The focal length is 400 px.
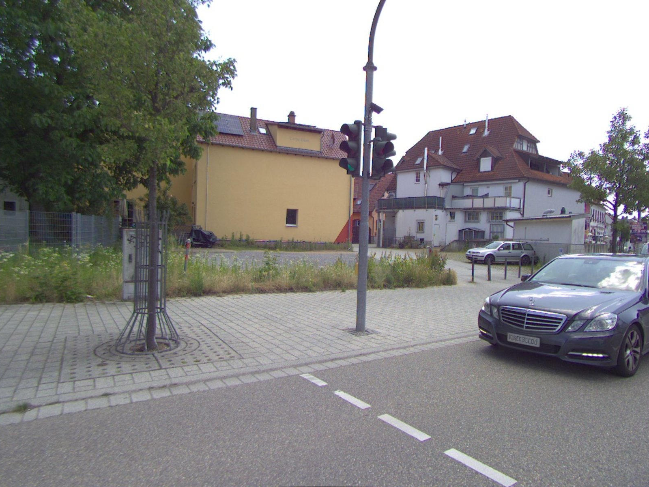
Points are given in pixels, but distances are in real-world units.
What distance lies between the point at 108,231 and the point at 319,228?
14399mm

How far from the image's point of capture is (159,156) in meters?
5.26

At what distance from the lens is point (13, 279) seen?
7.99 meters

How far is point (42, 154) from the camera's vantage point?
15.9m

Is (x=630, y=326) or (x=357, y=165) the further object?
(x=357, y=165)

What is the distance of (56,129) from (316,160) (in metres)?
18.9

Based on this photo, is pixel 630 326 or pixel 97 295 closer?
pixel 630 326

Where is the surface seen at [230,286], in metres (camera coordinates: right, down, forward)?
(-2.44, 1.07, 10.30)

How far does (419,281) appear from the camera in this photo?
1356 cm

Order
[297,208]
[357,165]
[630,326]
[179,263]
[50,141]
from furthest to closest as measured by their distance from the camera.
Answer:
[297,208] > [50,141] > [179,263] > [357,165] > [630,326]

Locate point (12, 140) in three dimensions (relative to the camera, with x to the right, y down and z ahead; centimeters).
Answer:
(-1179, -375, 1514)

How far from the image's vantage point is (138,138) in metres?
4.89

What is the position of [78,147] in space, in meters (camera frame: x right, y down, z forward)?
(-9.45, -3.54, 15.40)

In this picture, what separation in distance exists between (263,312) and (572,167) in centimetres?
1315

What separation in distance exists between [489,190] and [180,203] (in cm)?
2970

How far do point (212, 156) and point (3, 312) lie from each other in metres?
21.2

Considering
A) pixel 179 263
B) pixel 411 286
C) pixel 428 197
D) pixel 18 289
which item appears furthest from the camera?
pixel 428 197

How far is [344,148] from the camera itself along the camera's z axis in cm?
664

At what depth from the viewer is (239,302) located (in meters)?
8.70

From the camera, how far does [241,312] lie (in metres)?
7.66

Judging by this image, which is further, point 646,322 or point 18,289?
point 18,289

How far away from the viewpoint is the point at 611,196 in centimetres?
1496

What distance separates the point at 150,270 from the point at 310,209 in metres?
24.5
